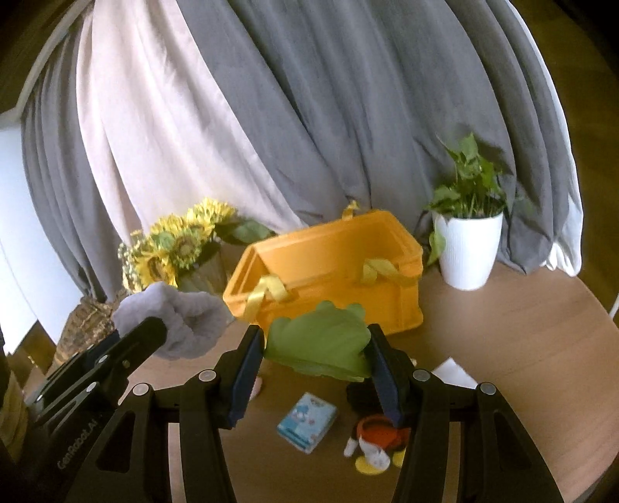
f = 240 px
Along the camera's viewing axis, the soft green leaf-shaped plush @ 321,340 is 3.9 inches out.
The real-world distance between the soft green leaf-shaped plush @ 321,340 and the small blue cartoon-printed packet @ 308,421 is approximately 8.7 inches.
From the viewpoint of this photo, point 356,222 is 17.7 inches away.
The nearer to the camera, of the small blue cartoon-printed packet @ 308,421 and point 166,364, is the small blue cartoon-printed packet @ 308,421.
